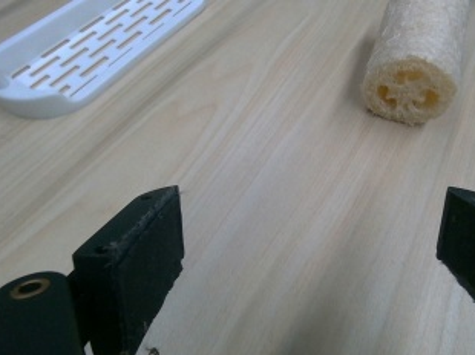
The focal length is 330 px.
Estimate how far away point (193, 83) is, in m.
0.208
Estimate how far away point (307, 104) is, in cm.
20.0
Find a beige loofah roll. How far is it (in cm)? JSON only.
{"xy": [411, 80], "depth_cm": 16.4}
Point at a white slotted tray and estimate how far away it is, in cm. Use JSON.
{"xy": [62, 60], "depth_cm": 21.6}
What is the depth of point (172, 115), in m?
0.194
